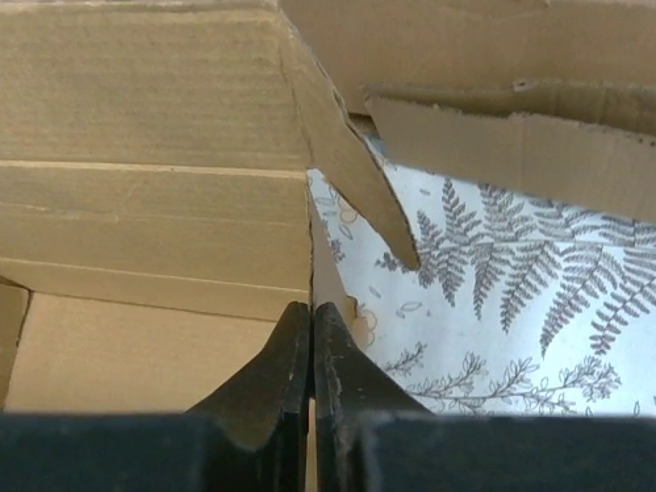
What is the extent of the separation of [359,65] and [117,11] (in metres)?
0.159

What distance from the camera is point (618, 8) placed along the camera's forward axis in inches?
7.45

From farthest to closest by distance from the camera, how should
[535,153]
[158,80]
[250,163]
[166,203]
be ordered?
[535,153], [166,203], [250,163], [158,80]

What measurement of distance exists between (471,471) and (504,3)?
0.674ft

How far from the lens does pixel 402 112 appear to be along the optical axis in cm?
22.9

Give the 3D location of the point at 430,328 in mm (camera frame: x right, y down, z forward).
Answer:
(46, 37, 258)

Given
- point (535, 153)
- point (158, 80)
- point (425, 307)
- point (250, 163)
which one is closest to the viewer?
point (158, 80)

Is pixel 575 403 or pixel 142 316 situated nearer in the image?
pixel 575 403

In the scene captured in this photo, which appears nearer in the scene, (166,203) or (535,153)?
(166,203)

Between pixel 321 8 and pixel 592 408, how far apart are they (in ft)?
0.650

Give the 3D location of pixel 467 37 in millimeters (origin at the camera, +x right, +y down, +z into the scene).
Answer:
(52, -78, 214)

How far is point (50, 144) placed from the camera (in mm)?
134

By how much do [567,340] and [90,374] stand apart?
0.734 ft

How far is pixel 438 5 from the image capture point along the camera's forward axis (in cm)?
21.2

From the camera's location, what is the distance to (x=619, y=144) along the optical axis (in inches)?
7.55

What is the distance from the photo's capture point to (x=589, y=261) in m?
0.255

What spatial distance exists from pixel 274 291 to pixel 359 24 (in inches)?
4.38

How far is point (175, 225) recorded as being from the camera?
0.557 feet

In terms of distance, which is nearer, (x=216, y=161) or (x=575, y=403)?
(x=216, y=161)

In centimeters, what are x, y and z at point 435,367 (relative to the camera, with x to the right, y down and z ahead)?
(4.8, 5.4, 25.3)

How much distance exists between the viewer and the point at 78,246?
20.5 cm

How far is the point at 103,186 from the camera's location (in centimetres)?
15.2

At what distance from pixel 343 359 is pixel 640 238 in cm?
20.5
